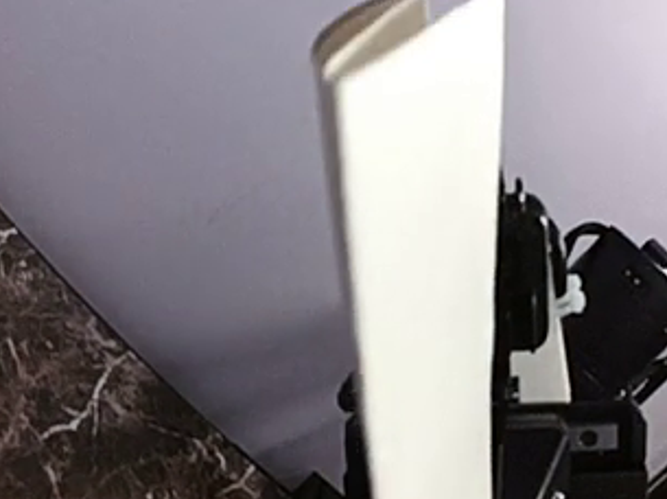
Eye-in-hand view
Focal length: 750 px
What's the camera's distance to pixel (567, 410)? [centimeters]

It's roughly 24.1 cm from the lens.

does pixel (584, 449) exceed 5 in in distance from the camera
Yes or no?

yes

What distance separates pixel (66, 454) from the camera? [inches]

It's roughly 21.7 in from the lens.

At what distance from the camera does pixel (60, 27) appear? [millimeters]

Roughly 780 mm.

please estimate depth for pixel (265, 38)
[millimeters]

Estimated at 743 mm.

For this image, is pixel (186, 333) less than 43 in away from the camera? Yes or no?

yes

